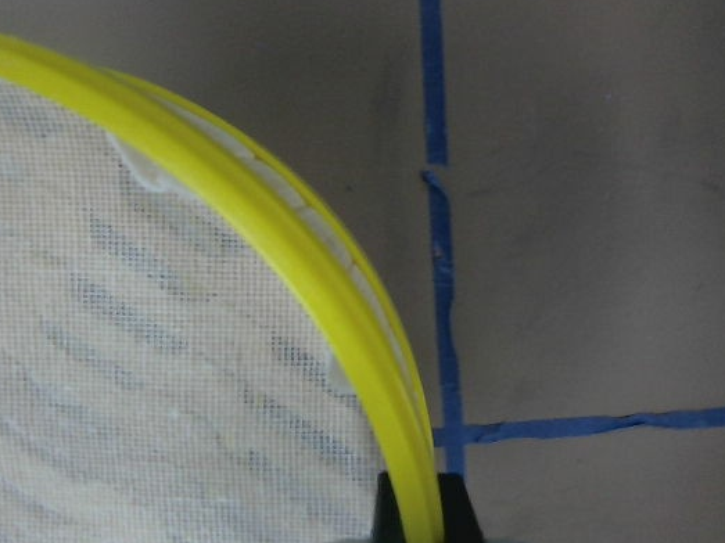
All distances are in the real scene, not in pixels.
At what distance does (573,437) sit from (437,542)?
217 millimetres

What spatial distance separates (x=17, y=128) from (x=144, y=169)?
1.17 inches

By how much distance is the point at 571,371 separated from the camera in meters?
0.318

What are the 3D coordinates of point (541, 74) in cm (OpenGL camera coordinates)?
(8.4, 9.3, -30.5)

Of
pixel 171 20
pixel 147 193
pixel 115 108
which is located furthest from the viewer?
pixel 171 20

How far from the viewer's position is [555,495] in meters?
0.325

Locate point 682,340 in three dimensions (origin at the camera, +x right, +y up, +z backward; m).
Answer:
(0.158, -0.034, -0.315)

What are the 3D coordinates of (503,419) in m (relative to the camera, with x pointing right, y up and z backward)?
(0.071, -0.074, -0.322)

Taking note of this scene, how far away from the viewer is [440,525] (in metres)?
0.130

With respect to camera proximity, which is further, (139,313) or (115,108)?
(139,313)

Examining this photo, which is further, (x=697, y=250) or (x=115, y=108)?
(x=697, y=250)

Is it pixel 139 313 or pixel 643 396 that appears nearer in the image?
pixel 139 313

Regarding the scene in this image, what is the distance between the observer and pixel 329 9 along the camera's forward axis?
305mm

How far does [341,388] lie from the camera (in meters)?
0.146

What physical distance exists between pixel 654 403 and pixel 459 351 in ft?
0.332

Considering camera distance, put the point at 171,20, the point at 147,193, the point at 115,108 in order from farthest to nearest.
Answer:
the point at 171,20
the point at 147,193
the point at 115,108

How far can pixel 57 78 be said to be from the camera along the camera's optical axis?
0.337 feet

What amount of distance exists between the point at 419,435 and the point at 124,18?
273 mm

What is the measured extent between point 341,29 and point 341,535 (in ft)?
0.764

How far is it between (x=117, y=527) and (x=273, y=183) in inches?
4.22

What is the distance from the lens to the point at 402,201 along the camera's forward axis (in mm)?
313

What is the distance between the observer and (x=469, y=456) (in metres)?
0.324

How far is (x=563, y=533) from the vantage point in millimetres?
327
